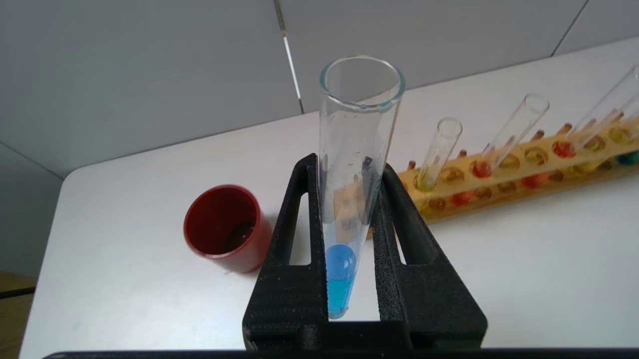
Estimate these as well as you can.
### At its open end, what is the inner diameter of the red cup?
0.075 m

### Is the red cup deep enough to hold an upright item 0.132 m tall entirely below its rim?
no

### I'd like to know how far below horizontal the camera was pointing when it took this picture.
60 degrees

